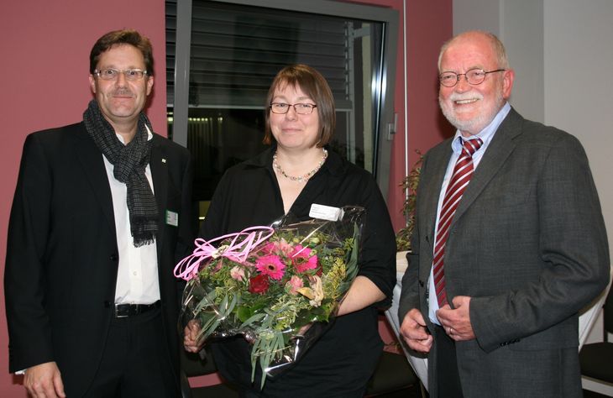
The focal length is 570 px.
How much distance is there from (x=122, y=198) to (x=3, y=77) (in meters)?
1.64

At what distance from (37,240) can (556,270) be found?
6.40 feet

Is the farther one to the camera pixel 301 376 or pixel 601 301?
pixel 601 301

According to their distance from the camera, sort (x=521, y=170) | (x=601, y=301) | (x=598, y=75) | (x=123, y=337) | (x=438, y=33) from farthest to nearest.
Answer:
(x=438, y=33) > (x=598, y=75) > (x=601, y=301) > (x=123, y=337) > (x=521, y=170)

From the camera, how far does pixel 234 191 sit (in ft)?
7.95

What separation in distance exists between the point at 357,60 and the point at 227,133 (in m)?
1.38

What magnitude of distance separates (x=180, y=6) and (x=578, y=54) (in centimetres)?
298

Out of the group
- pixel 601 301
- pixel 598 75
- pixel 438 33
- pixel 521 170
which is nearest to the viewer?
pixel 521 170

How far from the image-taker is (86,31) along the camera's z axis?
3695mm

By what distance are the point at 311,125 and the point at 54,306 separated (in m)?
1.29

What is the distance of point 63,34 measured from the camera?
3633 millimetres

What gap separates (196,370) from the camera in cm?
361

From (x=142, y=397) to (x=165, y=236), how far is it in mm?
697

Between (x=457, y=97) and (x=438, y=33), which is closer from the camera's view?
(x=457, y=97)

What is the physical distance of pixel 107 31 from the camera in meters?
3.75

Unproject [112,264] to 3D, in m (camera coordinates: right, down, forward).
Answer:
(-0.81, 0.27, 2.37)

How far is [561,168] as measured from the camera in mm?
1916

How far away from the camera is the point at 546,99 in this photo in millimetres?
4512

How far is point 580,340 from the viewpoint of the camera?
291 cm

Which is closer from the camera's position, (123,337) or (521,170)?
(521,170)

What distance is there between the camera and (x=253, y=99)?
15.0 ft

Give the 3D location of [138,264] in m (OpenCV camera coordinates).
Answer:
(-0.72, 0.28, 2.46)

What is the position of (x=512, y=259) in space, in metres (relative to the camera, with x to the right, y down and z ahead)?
(0.72, 0.21, 1.99)
